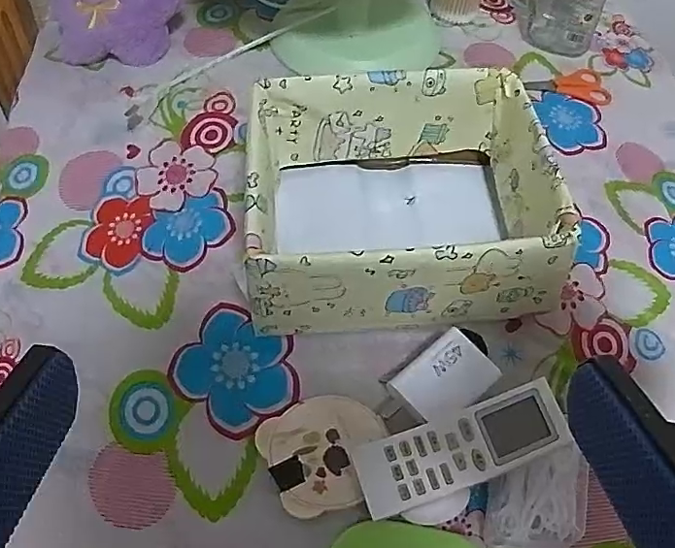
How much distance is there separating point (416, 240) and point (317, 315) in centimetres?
11.1

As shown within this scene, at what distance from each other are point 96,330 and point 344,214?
0.668ft

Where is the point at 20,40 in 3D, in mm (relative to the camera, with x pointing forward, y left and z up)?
(557, 354, 249)

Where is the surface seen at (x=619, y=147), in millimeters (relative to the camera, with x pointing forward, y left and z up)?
(513, -269, 112)

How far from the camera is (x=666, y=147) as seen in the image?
0.516 m

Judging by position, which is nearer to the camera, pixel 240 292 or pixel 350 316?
pixel 350 316

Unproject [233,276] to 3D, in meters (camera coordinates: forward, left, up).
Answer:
(0.430, 0.075, -0.003)

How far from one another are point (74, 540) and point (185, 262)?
0.715 feet

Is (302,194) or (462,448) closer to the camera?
(462,448)

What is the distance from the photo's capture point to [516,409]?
12.96 inches

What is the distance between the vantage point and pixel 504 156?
42.9 centimetres

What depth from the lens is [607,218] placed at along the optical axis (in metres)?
0.467

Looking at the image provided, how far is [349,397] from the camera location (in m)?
0.384

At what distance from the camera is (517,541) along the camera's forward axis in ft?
1.055

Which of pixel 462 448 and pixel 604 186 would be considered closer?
pixel 462 448

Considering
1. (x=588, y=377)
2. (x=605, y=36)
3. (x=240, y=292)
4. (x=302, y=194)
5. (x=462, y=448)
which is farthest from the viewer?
(x=605, y=36)

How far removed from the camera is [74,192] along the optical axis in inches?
18.32

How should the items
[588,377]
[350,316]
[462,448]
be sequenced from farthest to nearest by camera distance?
[350,316] → [462,448] → [588,377]

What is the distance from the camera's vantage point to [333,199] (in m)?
0.459

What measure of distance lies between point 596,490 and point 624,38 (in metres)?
0.525

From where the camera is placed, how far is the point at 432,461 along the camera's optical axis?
1.054 ft

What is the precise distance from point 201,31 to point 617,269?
47.2 centimetres

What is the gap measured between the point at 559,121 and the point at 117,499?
0.489 metres
